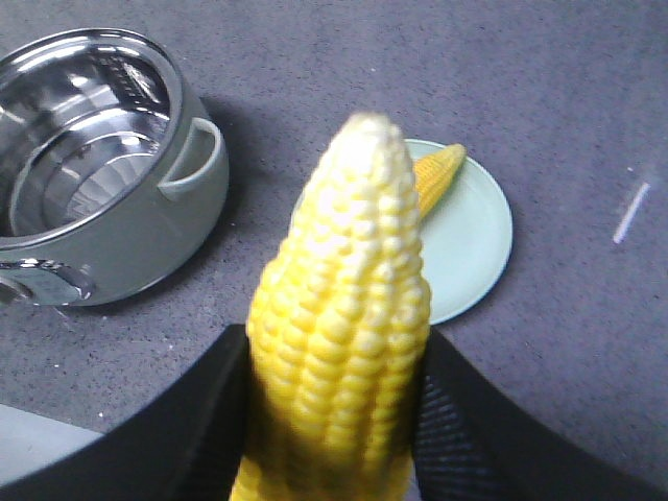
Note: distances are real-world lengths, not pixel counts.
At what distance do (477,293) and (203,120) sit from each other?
284 mm

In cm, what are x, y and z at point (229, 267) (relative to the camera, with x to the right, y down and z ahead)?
(-10.2, 3.5, 50.5)

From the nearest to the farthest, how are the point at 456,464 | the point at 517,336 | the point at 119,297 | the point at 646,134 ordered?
the point at 456,464, the point at 517,336, the point at 119,297, the point at 646,134

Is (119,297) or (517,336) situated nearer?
(517,336)

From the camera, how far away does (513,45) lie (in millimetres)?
594

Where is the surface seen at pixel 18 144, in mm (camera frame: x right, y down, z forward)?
(-337, -94, 558)

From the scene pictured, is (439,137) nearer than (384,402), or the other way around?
(384,402)

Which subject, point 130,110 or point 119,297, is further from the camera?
point 130,110

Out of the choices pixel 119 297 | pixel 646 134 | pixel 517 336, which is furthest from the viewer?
pixel 646 134

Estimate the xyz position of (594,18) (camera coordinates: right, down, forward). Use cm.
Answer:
(29.5, -24.2, 58.8)

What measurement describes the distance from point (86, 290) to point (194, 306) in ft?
0.318

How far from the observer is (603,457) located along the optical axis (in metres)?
0.376

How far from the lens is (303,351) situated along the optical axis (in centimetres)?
9.8

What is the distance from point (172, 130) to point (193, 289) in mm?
158

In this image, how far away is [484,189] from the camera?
0.478 meters

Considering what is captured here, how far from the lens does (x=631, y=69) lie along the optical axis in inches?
21.39

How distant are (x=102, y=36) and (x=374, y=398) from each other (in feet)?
1.701

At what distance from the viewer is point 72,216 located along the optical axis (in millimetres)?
509

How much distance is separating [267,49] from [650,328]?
515 millimetres

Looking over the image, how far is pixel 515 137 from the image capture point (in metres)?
0.527

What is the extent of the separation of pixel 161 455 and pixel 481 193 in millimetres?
443

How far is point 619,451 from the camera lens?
37.7 cm

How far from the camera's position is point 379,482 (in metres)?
0.106
